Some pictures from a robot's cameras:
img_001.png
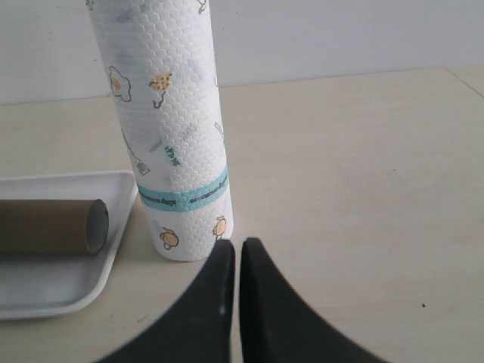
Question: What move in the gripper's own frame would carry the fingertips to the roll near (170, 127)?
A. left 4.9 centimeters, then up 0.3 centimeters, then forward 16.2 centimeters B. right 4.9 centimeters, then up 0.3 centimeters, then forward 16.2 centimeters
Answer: A

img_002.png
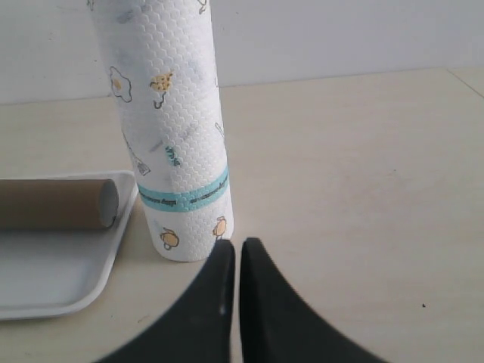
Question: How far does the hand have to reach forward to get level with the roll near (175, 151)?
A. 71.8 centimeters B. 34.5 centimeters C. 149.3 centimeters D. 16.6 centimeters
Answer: D

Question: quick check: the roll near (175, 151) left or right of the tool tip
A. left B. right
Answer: A

